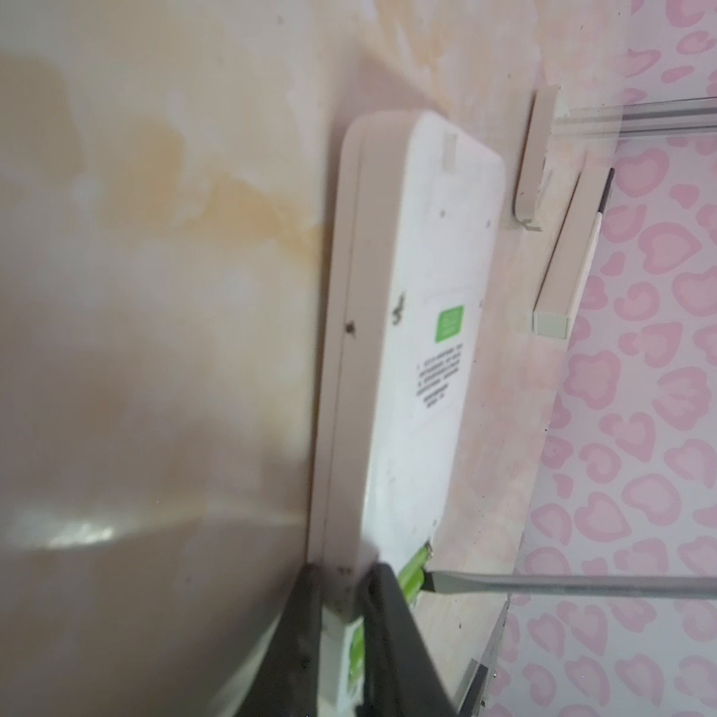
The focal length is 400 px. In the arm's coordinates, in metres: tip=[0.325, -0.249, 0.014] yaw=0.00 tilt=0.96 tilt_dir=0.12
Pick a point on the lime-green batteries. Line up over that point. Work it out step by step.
Lime-green batteries: at (411, 574)
Where the gripper would land: (339, 590)
Error right in the picture ≈ 0.025 m
Error up in the picture ≈ -0.013 m (measured parallel to the ground, though from here the point appears above the landing spot)
Picture right, in the arm's axes = (cos(yaw), sin(yaw)) = (cos(0.00), sin(0.00)) = (1.000, 0.000)
Picture up, in the arm's axes = (-sin(yaw), cos(yaw)) = (0.000, 1.000)
Move = error right × picture right + error up × picture up = 0.025 × (1.000, 0.000) + (-0.013) × (0.000, 1.000) = (0.025, -0.013) m
New position = tip + move = (0.325, -0.249) + (0.025, -0.013) = (0.350, -0.262) m
Length of the move = √(0.025² + (-0.013)²) = 0.028 m
Lined up to begin with (within 0.02 m)? 0.028 ≥ 0.02, so no
